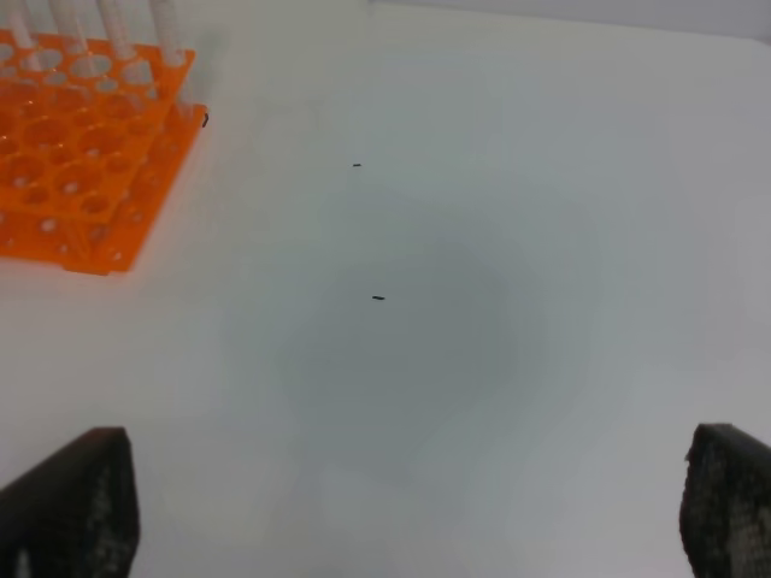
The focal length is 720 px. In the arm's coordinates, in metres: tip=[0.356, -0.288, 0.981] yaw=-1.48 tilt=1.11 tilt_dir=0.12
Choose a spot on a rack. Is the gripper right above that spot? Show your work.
Rack: at (84, 158)
Going straight down, the gripper lands: below the picture
Gap right in the picture: about -0.190 m
Gap up in the picture: about 0.291 m
Picture right, in the arm's axes = (cos(yaw), sin(yaw)) = (cos(-1.48), sin(-1.48)) = (0.091, -0.996)
Picture up, in the arm's axes = (-sin(yaw), cos(yaw)) = (0.996, 0.091)
Move = gap right * picture right + gap up * picture up = -0.190 * (0.091, -0.996) + 0.291 * (0.996, 0.091) = (0.273, 0.216) m
Goal = tip + move = (0.356, -0.288) + (0.273, 0.216) = (0.629, -0.072) m
Length of the move = sqrt(0.273^2 + 0.216^2) = 0.348 m
Lined up (within 0.02 m)? 0.348 >= 0.02, so no
